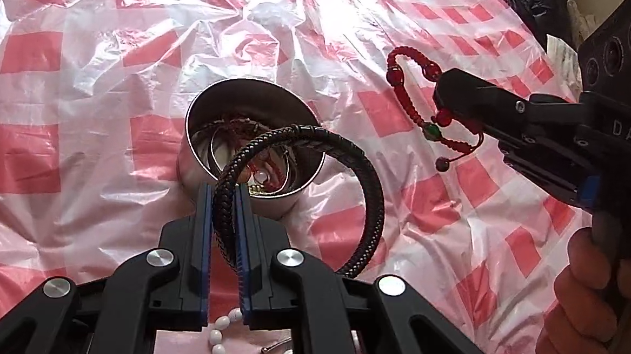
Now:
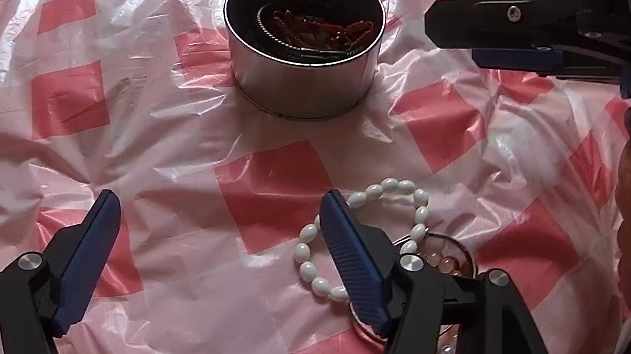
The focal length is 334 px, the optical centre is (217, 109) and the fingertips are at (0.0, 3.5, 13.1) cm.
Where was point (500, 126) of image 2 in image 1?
[401, 251]
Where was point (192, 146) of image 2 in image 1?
[133, 233]
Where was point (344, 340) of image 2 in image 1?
out of view
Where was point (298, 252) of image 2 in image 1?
[212, 336]
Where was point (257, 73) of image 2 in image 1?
[199, 176]
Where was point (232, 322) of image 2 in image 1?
out of view
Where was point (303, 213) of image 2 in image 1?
[220, 307]
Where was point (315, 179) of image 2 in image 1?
[233, 280]
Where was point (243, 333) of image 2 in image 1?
out of view
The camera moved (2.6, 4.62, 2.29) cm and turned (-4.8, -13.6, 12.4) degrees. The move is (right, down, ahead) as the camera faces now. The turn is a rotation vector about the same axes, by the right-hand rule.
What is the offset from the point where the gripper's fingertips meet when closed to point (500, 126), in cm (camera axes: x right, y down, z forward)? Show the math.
Same point in image 1: (401, 251)
Lens distortion: too large to triangulate
Depth ≈ 16.1 cm
Right of the camera ≈ 18.8 cm
Down from the camera ≈ 1.1 cm
From the fingertips = (right, down, depth) - fingertips = (18.8, 1.1, 16.1) - (0.0, 3.5, 13.1) = (18.8, -2.4, 3.0) cm
Between the fingers? no
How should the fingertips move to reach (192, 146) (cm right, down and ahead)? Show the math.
Same point in image 1: (133, 233)
Lens distortion: too large to triangulate
Depth ≈ 18.8 cm
Right of the camera = (x - centre x) * depth / focal length = (192 - 217) * 18.8 / 334 = -1.4 cm
Down from the camera = (y - centre y) * depth / focal length = (146 - 109) * 18.8 / 334 = 2.1 cm
From the fingertips = (right, down, depth) - fingertips = (-1.4, 2.1, 18.8) - (0.0, 3.5, 13.1) = (-1.4, -1.4, 5.7) cm
Between the fingers? no
